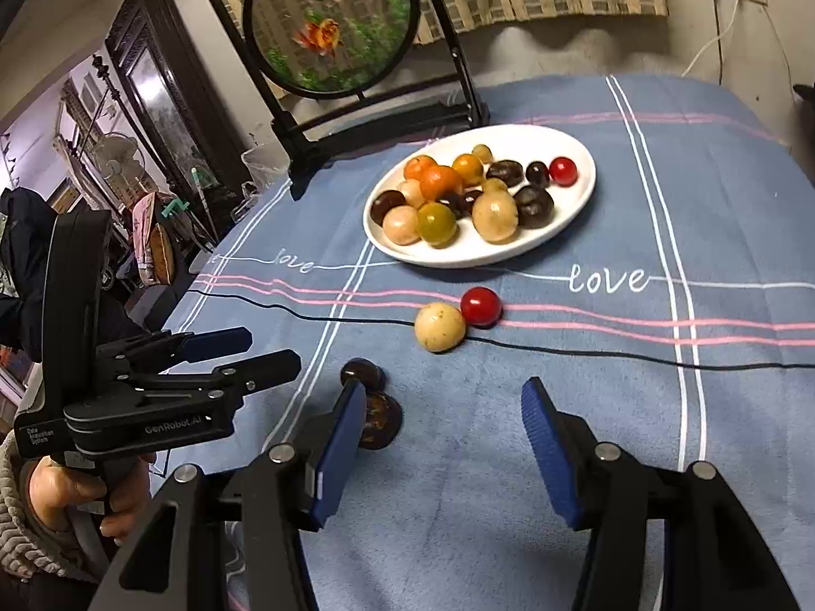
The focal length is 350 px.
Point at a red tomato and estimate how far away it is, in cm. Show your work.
Pixel: (479, 304)
Edge pixels: (460, 307), (501, 307)
Apparent size = 501 − 460 = 41 px
True size ≈ 3.2 cm
Depth = focal length × true size / apparent size = 350 × 3.2 / 41 = 27.3 cm
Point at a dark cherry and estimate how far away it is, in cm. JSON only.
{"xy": [382, 411], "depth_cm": 23.1}
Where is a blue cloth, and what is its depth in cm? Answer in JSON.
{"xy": [445, 553], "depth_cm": 16.6}
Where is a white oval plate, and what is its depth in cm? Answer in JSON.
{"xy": [520, 142], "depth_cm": 40.0}
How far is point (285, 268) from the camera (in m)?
0.418
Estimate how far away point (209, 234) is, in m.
1.629
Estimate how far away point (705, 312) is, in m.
0.199
